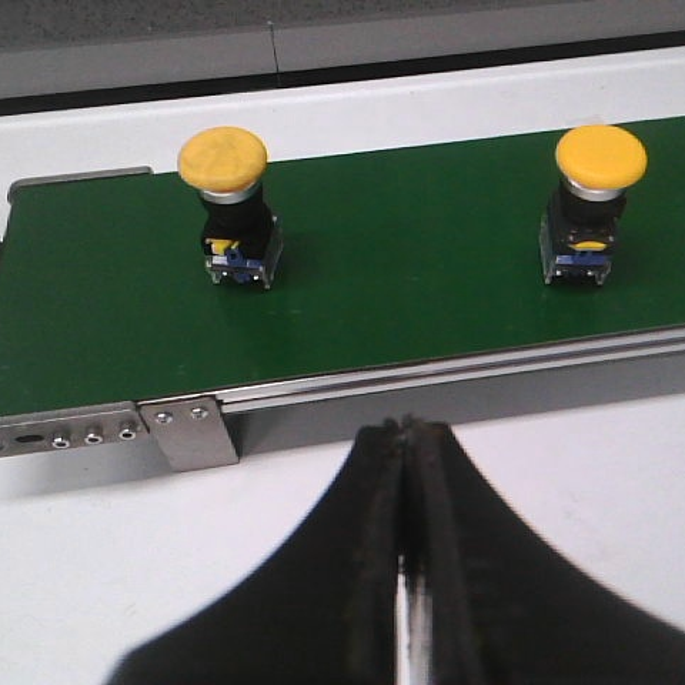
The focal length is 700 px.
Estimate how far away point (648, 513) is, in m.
0.357
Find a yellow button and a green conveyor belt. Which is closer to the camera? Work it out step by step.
Yellow button: at (224, 157), depth ~ 30.0 cm
Green conveyor belt: at (408, 263), depth ~ 36.3 cm
Compare the depths: 30.0 < 36.3
Closer: yellow button
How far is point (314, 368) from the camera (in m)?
0.324
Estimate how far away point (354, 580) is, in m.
0.071
